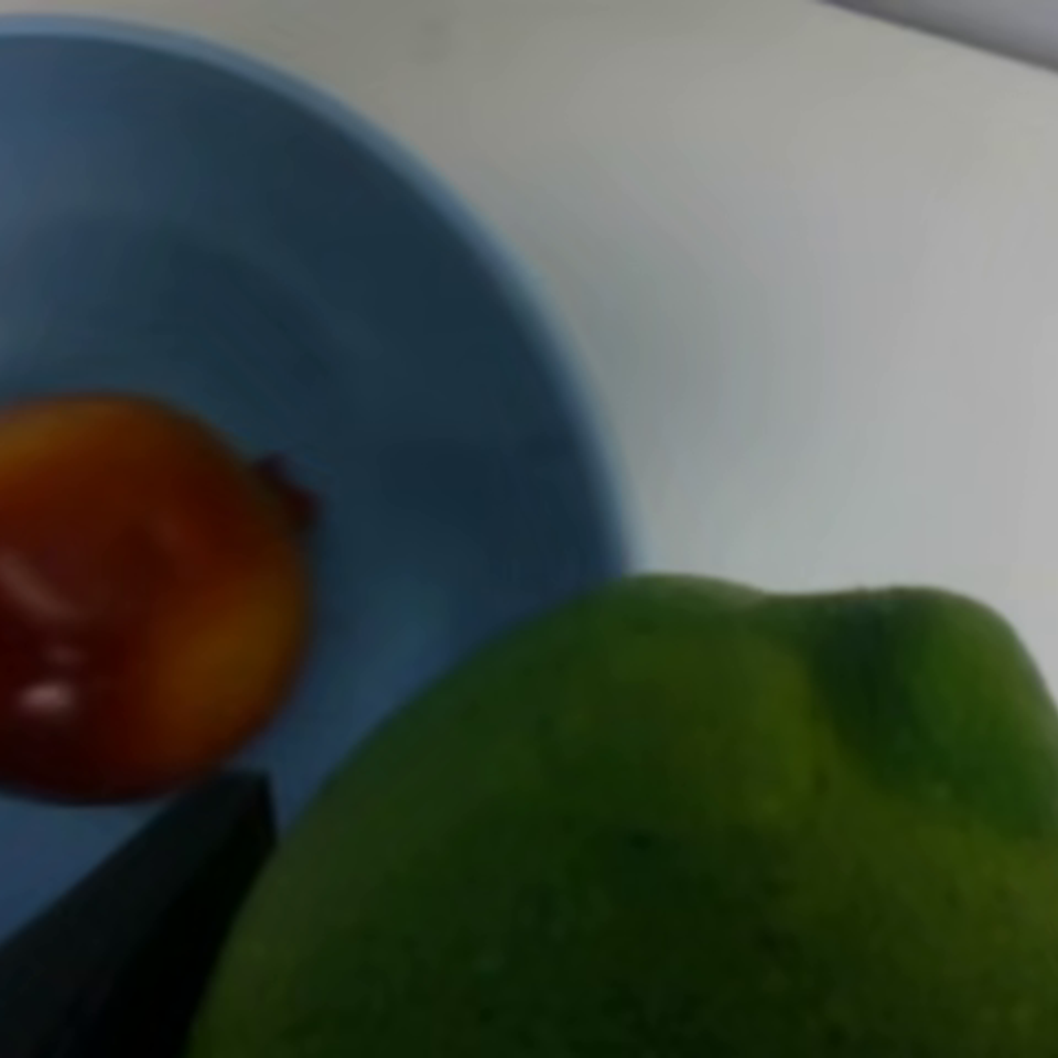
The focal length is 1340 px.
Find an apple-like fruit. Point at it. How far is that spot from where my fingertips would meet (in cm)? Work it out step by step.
Where the fingertips would meet: at (653, 865), depth ≈ 12.0 cm
Apple-like fruit: at (115, 571), depth ≈ 21.4 cm
Forward = object depth - fingertip depth = 21.4 - 12.0 = 9.4 cm
Right of the fingertips ≈ -8.3 cm
Down from the fingertips ≈ -2.3 cm
Straight-line distance = √(forward² + right² + down²) = √(9.4² + (-8.3)² + (-2.3)²) = 12.7 cm
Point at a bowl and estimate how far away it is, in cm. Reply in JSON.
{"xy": [272, 274], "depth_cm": 25.8}
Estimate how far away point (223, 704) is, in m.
0.23
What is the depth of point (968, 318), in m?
0.28
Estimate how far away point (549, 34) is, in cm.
30.2
